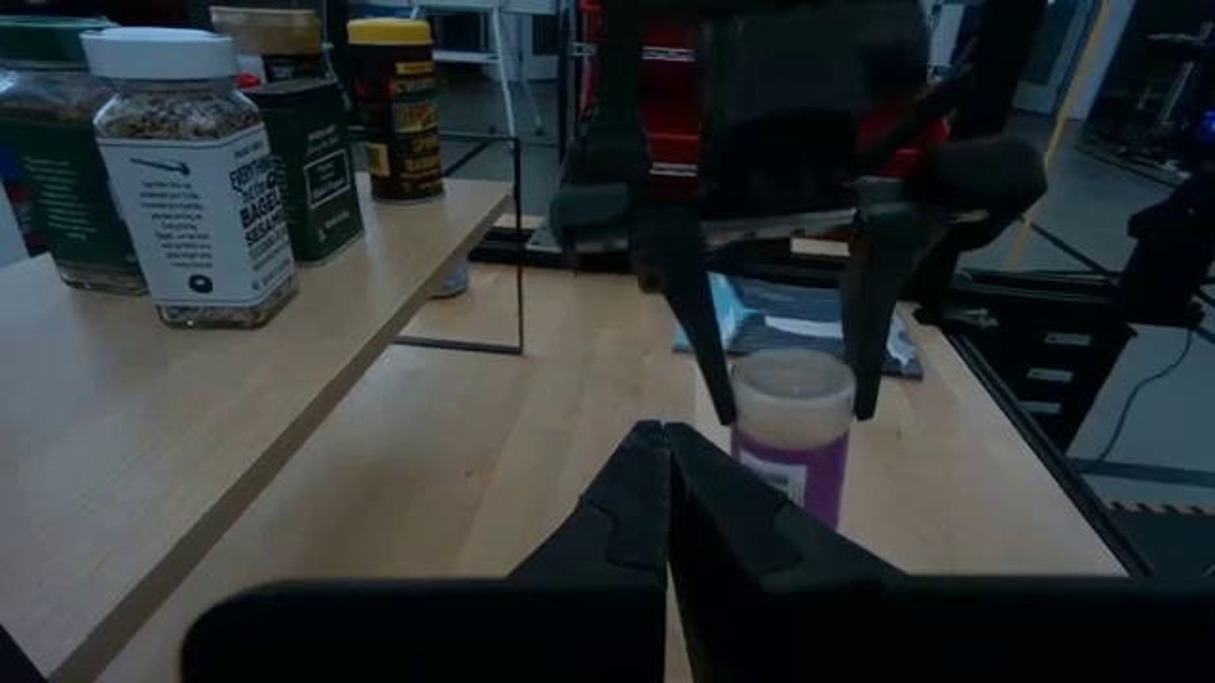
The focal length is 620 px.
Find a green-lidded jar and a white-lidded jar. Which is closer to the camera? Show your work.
Green-lidded jar: pixel (300, 105), depth ~ 28.0 cm
White-lidded jar: pixel (794, 386), depth ~ 22.9 cm
Compare the depths: 22.9 < 28.0
Closer to the camera: white-lidded jar
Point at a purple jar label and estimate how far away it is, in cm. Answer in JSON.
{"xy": [803, 473], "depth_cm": 23.1}
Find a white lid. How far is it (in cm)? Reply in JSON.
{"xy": [133, 54], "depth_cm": 19.8}
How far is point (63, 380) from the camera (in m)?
0.212
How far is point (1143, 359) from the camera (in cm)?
237.5
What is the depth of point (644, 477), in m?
0.082
